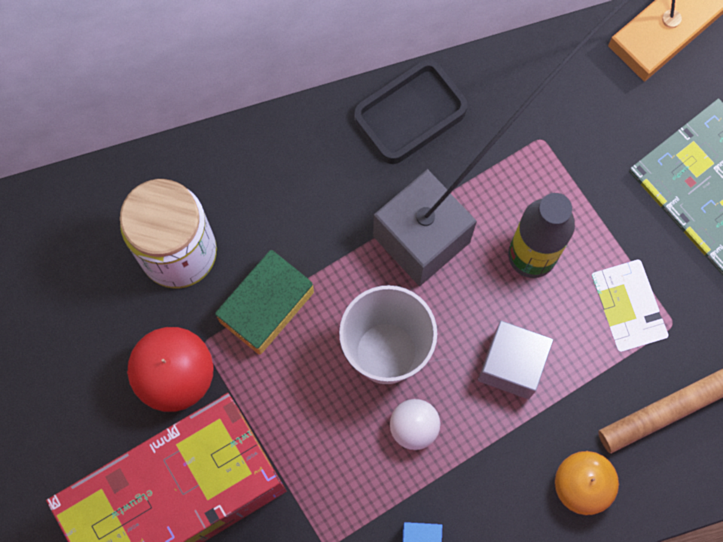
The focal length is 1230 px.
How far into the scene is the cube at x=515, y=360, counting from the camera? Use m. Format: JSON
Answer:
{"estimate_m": 1.20}
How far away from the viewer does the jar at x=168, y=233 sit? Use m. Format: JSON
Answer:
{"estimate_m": 1.16}
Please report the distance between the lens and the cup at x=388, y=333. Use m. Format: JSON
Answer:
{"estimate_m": 1.26}
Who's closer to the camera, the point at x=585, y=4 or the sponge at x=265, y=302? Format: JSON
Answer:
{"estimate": "sponge at x=265, y=302"}
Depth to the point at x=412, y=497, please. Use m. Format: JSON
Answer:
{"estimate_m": 1.22}
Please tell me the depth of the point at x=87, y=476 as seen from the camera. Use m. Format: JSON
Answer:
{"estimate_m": 1.13}
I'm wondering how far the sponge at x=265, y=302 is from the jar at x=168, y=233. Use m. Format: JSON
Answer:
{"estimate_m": 0.13}
